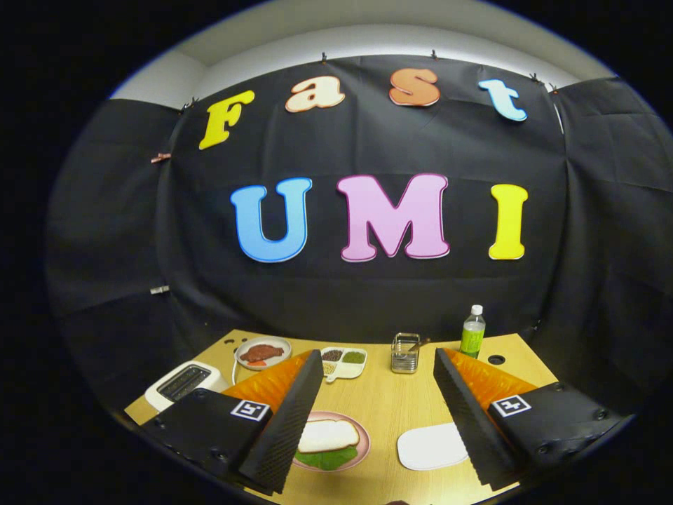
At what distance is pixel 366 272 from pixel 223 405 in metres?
0.729

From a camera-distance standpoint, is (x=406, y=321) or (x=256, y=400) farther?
(x=406, y=321)

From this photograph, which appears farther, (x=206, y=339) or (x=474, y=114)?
(x=206, y=339)

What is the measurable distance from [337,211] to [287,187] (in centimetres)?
21.6

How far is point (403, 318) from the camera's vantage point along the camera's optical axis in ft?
2.541

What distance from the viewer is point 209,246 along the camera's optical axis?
36.22 inches

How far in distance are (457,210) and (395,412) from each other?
718 mm

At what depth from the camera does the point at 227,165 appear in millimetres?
856

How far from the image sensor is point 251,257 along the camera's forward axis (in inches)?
34.31

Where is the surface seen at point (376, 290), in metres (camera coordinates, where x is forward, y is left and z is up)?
(0.781, -0.138, -0.150)

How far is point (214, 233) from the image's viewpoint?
90.4 cm

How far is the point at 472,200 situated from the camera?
0.669 metres

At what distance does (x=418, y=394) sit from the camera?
17.68 inches

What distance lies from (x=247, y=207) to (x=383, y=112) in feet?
2.151

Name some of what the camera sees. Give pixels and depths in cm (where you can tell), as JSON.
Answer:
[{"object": "wooden table", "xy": [388, 407], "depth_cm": 42.0}, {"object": "white tray", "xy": [431, 447]}, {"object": "toaster", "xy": [183, 384]}]

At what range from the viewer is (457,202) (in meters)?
0.682

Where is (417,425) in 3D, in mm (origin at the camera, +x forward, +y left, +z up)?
(336, -150, -430)
